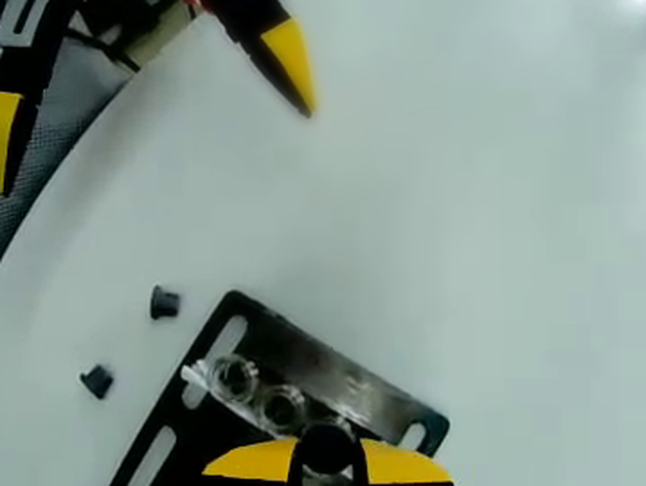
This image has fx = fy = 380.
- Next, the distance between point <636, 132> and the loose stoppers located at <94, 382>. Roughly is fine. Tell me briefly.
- The straight-line distance between point <636, 132> and the loose stoppers located at <94, 382> is 456 mm.
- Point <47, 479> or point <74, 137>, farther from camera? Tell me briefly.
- When point <47, 479> and point <74, 137> are compared by camera distance, the farther is point <74, 137>.
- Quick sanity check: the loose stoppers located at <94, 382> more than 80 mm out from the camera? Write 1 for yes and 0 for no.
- 1
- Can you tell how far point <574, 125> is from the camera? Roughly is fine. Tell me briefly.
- The camera is separated from point <574, 125> by 247 mm.
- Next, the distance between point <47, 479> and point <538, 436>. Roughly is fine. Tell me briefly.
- Point <47, 479> and point <538, 436> sit about 314 mm from each other.
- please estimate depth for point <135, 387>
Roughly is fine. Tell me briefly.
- Along the camera's viewing axis, point <135, 387> is 190 mm out.
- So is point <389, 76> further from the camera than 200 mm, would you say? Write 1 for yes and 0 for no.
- 1
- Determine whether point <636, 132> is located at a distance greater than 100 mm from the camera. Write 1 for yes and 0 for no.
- 1
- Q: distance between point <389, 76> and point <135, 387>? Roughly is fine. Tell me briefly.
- The distance from point <389, 76> to point <135, 387> is 265 mm.
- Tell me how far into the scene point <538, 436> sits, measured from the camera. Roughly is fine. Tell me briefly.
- The distance between the lens and point <538, 436> is 178 mm.
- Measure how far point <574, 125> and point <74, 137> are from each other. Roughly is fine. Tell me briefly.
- The 3D distance between point <574, 125> and point <74, 137> comes to 405 mm.
